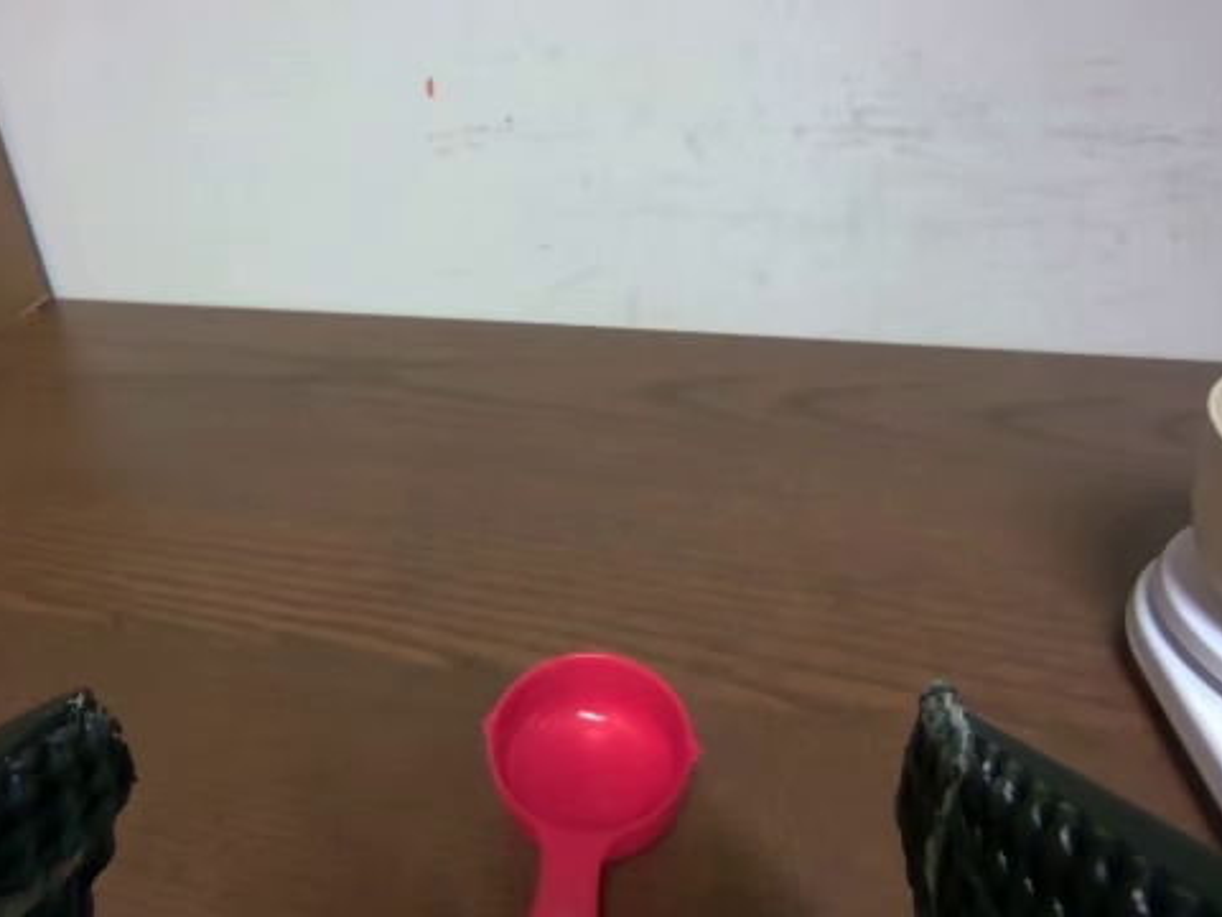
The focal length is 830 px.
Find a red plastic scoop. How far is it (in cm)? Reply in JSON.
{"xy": [591, 737], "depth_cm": 28.1}
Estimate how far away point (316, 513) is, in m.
0.421
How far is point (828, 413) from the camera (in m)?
0.494
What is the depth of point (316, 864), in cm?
25.8
